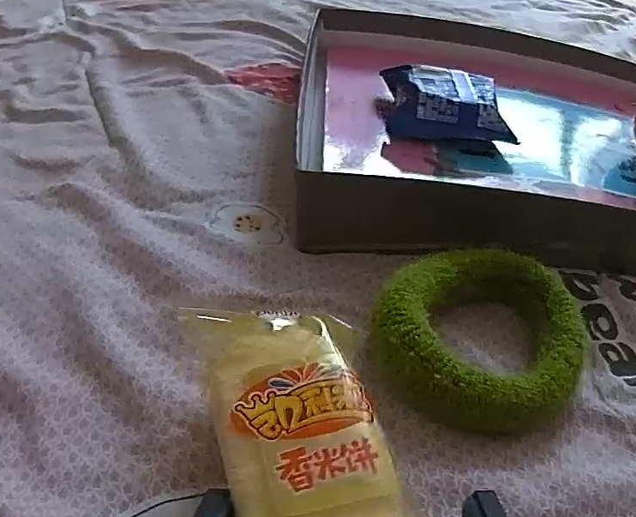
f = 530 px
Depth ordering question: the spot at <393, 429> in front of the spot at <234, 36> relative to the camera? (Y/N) Y
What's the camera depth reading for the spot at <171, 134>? That's 27.6 centimeters.
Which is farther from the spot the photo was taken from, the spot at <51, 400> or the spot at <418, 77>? The spot at <418, 77> is further.
